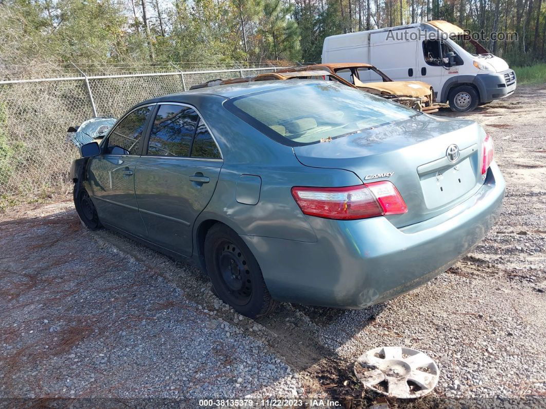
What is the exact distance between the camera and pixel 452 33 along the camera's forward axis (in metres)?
12.6

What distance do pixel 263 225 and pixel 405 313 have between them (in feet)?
4.18

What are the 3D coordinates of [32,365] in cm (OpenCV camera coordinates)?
(-165, 111, 290)

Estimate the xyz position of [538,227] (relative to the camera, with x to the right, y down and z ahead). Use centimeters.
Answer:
(259, 23, 414)

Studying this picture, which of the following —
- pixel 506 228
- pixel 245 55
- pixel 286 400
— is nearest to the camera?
pixel 286 400

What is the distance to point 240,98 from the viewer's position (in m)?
3.34

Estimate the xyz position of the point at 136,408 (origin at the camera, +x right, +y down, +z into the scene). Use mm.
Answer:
(-775, 1155, 2393)

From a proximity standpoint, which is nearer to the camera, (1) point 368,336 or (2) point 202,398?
(2) point 202,398

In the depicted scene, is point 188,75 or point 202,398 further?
point 188,75

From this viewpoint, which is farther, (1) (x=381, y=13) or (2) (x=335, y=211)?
(1) (x=381, y=13)

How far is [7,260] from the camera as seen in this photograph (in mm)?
4961

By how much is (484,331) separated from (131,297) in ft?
9.21

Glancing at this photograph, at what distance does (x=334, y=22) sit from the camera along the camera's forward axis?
109 ft

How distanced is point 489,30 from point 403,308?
3135 centimetres

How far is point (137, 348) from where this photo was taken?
2.96 metres

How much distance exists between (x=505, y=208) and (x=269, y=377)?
11.6ft

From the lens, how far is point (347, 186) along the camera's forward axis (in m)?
2.33

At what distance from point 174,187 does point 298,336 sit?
153 centimetres

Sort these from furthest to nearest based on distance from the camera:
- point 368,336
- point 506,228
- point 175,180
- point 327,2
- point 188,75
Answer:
1. point 327,2
2. point 188,75
3. point 506,228
4. point 175,180
5. point 368,336

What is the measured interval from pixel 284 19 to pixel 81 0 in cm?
1600

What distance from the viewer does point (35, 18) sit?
1578 centimetres

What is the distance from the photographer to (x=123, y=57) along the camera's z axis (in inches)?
672

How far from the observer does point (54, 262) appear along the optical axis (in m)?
4.75
